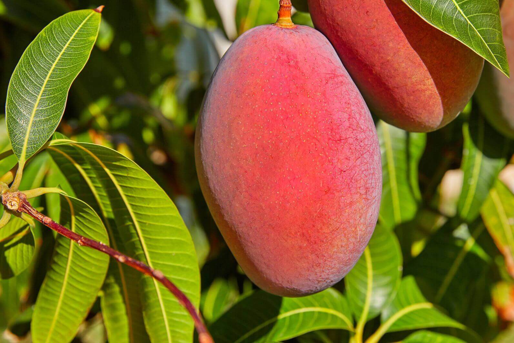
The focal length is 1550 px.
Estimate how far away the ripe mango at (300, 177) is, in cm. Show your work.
Endpoints: (295, 25), (295, 296)
Actual size ≈ 12.0 cm
Size in the image = 296 - 25 = 271 px
Distance from the camera = focal length × actual size / size in the image = 1550 × 12.0 / 271 = 68.6 cm
